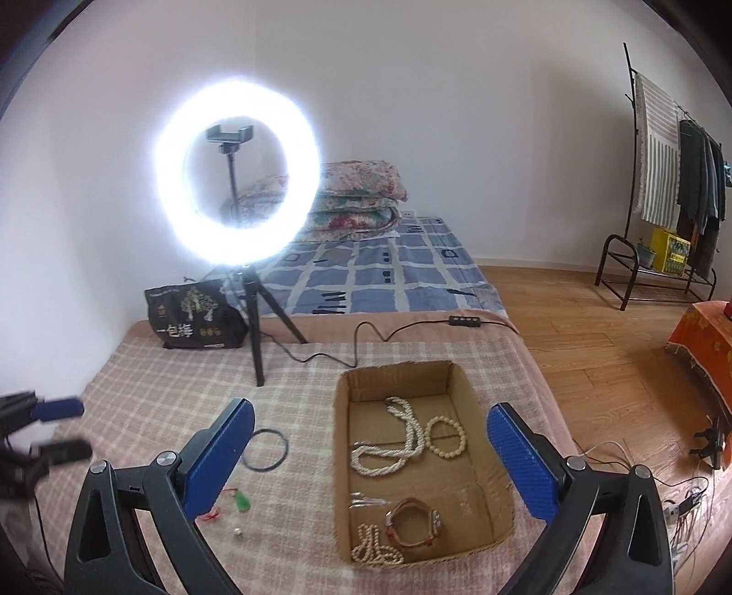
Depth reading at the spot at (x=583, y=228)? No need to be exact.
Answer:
143 cm.
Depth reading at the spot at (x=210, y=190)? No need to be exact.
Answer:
95 cm.
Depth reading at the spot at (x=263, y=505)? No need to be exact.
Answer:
27 cm.
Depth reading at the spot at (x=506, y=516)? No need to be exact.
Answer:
21 cm.
